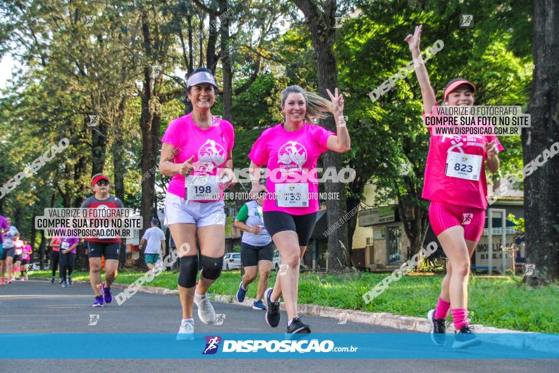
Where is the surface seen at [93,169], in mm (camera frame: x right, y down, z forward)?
(-9045, -804, 32781)

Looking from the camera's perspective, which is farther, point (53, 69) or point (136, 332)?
point (53, 69)

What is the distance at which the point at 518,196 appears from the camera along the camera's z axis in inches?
1473

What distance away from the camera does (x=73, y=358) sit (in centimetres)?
509

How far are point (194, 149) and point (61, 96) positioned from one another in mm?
23876

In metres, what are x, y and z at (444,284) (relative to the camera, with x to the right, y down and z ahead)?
(1.40, 0.83, 5.71)

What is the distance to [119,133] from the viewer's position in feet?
92.8

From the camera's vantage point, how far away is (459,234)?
5.48 metres

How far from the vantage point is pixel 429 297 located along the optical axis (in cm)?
922

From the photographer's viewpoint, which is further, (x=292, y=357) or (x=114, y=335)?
(x=114, y=335)

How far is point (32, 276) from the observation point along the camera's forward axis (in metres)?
33.1

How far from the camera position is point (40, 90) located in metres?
29.2

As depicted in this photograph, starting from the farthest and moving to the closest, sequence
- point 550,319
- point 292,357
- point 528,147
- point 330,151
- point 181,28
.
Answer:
point 181,28
point 330,151
point 528,147
point 550,319
point 292,357

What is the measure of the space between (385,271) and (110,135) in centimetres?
1865

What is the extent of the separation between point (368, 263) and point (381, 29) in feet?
95.1

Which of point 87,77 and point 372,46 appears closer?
point 372,46

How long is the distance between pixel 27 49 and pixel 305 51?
12.7 m

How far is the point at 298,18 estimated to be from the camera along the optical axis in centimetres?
1766

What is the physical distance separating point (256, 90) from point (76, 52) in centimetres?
841

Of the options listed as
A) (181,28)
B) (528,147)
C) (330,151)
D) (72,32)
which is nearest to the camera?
(528,147)

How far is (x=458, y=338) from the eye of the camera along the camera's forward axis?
5.19 metres

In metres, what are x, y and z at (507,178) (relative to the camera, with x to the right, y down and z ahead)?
(11.47, -0.38, 33.91)

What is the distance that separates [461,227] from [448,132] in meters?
0.83
